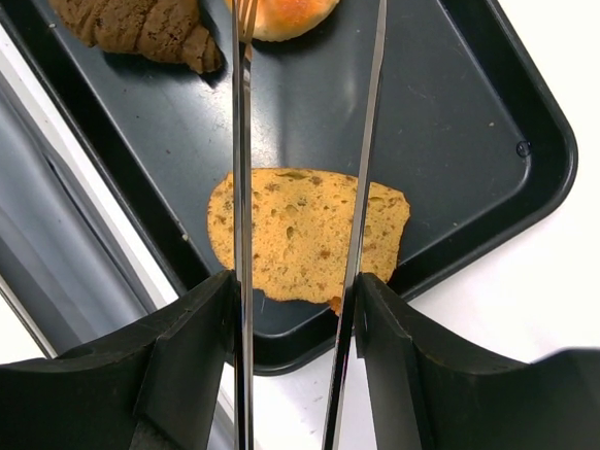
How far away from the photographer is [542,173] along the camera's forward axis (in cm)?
23.8

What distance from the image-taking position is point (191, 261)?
250 millimetres

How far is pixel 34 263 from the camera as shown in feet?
0.83

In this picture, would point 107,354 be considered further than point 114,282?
No

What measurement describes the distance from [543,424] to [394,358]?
52 millimetres

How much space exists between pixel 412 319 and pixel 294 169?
14.6 centimetres

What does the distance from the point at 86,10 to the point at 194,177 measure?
10.1cm

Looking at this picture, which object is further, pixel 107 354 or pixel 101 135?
pixel 101 135

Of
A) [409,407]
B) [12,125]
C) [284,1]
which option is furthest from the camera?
[12,125]

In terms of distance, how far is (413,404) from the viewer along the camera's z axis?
6.9 cm

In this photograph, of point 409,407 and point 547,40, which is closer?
point 409,407

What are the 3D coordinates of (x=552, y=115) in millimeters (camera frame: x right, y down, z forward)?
(142, -62, 223)

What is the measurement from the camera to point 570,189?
8.78 inches

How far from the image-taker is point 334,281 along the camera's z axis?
0.754 ft

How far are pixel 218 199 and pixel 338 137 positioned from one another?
0.270 ft

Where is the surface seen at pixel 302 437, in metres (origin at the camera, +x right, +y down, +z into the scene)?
(0.002, 0.138, 0.260)

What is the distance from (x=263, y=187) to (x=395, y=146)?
86 mm

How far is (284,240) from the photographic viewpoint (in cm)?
23.0

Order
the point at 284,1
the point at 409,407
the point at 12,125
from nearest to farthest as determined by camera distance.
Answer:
the point at 409,407, the point at 284,1, the point at 12,125

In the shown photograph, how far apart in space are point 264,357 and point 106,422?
19.0 cm

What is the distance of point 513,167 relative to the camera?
246 millimetres

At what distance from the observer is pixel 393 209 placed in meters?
0.23

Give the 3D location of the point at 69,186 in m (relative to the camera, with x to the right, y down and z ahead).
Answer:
(-0.140, -0.023, 0.247)
